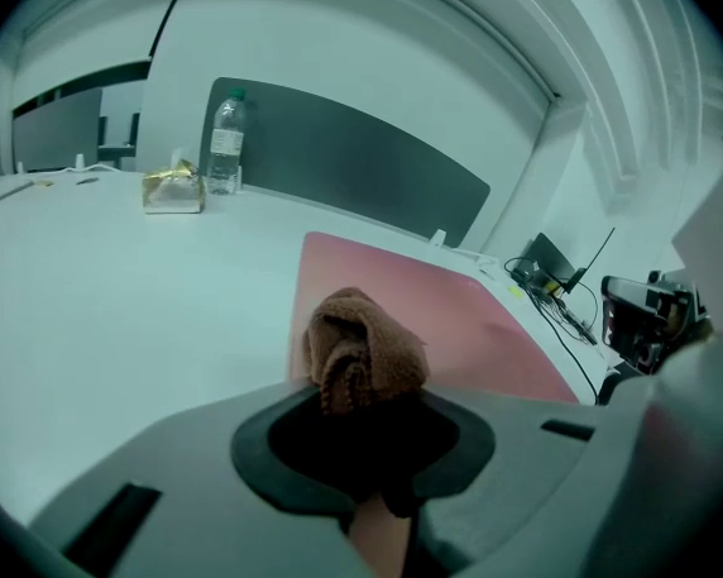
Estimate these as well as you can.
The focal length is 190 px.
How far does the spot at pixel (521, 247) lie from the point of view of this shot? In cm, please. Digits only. 76.6
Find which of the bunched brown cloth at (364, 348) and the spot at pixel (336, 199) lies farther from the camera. spot at pixel (336, 199)
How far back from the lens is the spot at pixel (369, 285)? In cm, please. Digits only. 24.7
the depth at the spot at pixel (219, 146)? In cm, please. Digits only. 25.9
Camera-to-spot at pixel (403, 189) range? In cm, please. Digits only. 46.1
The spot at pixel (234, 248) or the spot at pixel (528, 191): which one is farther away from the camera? spot at pixel (528, 191)
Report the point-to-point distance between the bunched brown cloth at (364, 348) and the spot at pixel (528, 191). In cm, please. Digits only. 117.8
